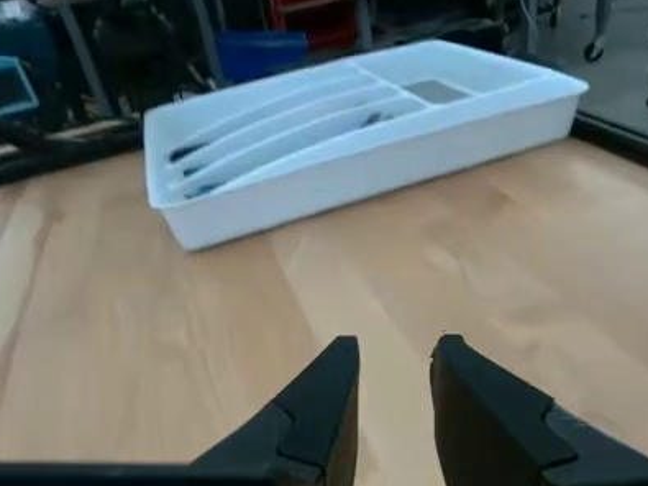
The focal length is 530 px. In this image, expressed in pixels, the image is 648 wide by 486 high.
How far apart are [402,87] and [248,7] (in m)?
3.178

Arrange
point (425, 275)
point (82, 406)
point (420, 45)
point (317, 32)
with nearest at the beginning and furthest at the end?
point (82, 406), point (425, 275), point (420, 45), point (317, 32)

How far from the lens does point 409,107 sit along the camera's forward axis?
515 mm

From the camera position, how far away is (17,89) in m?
2.546

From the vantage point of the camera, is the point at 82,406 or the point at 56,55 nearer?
the point at 82,406

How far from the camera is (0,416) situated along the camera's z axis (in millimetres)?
308

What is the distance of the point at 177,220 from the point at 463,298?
216 mm

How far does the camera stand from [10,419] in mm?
305

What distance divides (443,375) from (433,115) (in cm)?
38.9

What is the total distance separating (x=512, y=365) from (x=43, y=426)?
25.9cm

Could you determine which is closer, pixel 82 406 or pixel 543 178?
pixel 82 406

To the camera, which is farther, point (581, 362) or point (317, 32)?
point (317, 32)

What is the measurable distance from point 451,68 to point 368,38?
2.772 m

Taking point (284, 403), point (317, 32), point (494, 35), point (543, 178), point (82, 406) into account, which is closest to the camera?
point (284, 403)

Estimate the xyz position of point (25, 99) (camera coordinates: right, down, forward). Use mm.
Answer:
(-1414, -679, 2574)

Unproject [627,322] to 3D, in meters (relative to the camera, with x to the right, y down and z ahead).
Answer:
(0.167, 0.044, 0.282)

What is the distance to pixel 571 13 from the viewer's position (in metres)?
3.986

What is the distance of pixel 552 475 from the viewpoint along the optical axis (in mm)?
55

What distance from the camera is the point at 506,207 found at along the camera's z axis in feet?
1.349

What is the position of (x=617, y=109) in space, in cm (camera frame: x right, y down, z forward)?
(147.1, -66.9, 260.3)

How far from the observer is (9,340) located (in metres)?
0.374

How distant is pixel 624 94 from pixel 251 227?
9.665 ft

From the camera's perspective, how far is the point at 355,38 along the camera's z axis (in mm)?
3472
